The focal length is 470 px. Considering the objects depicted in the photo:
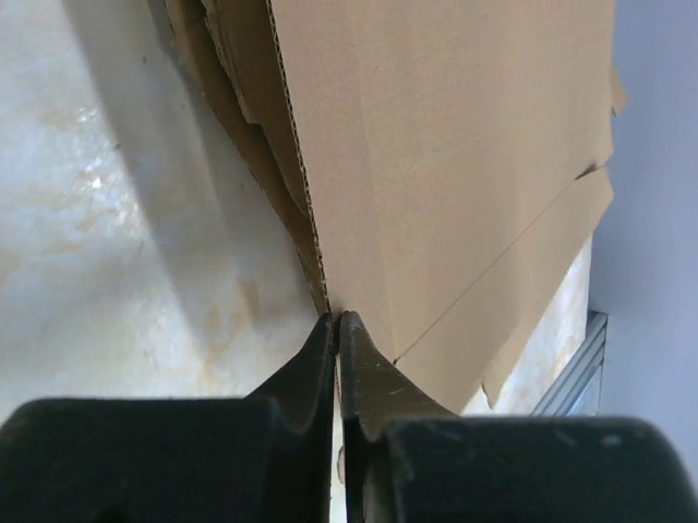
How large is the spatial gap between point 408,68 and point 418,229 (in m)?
0.070

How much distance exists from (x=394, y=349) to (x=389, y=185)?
0.076 metres

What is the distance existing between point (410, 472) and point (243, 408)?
0.012m

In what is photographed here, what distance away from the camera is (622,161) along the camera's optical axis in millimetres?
519

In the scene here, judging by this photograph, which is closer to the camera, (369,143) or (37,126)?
(37,126)

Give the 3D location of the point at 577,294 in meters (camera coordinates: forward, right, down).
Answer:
(0.515, 0.248, 0.036)

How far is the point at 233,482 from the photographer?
0.031m

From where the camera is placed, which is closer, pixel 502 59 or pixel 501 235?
pixel 502 59

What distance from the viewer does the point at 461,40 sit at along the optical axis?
0.221 meters

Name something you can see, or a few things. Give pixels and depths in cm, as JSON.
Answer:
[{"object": "paper box", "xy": [470, 131], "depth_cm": 24.2}]

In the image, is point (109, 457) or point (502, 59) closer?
point (109, 457)

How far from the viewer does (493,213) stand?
0.916 ft

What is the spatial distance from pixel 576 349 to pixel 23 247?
561 millimetres

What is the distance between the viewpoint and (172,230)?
0.541ft

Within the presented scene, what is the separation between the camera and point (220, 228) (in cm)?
17.9

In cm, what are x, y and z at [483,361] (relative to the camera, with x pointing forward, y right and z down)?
(31.0, 8.8, 6.5)

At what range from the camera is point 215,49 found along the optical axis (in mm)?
156

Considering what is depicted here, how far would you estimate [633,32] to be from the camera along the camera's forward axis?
459mm
